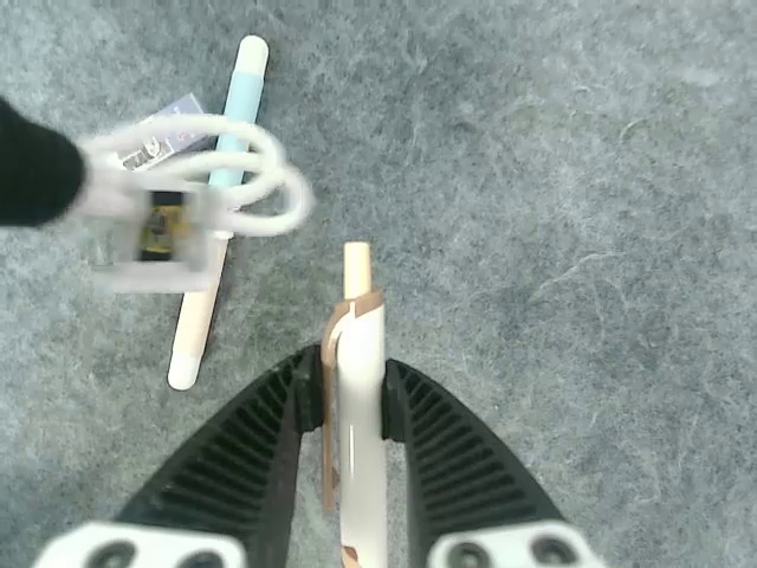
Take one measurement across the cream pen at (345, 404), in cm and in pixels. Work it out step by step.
Physical size ≈ 1.3 cm
Endpoints: (325, 405), (380, 404)
Apparent size = √((380 − 325)² + (405 − 404)²) = 55 px
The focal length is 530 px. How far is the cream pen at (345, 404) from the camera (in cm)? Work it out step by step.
Distance = focal length × physical size / apparent size = 530 × 1.3 / 55 = 12.5 cm
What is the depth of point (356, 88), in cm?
22.4
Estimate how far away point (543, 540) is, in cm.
7.6
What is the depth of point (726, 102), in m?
0.232
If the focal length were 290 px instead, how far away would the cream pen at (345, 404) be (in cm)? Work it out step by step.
Distance = focal length × physical size / apparent size = 290 × 1.3 / 55 = 6.9 cm
